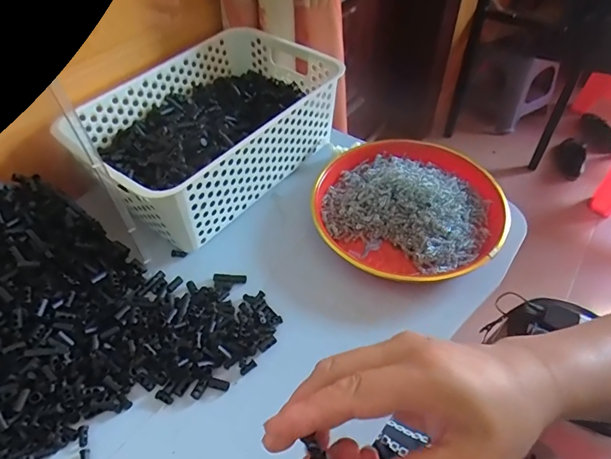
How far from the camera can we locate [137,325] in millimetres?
423

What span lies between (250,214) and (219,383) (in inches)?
8.48

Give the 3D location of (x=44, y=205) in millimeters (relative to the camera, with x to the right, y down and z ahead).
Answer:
(-268, -25, 446)

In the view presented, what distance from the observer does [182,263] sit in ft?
1.618

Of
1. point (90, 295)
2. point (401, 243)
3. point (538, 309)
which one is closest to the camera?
point (90, 295)

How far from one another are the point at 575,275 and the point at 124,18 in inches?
58.55

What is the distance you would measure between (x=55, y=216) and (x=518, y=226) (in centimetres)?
51.1

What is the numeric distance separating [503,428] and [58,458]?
0.343 metres

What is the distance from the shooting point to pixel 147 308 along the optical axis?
1.439 ft

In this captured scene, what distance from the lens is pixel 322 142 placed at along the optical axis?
1.952ft

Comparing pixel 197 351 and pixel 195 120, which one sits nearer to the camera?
pixel 197 351

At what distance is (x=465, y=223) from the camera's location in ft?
1.634

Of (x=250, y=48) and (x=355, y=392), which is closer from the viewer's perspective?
(x=355, y=392)

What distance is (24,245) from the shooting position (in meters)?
0.419

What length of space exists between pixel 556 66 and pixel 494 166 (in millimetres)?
438

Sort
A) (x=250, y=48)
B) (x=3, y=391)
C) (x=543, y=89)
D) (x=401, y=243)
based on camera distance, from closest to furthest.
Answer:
(x=3, y=391), (x=401, y=243), (x=250, y=48), (x=543, y=89)

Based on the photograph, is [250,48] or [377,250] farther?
[250,48]

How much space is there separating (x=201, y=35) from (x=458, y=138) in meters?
1.475

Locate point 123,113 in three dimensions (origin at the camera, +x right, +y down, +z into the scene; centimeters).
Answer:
(-22.9, -14.6, 54.6)

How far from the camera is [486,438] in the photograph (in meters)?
0.205

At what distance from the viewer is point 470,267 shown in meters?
0.448

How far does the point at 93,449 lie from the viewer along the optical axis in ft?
1.178

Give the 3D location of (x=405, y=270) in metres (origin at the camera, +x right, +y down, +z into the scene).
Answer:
(0.110, 0.045, 0.475)
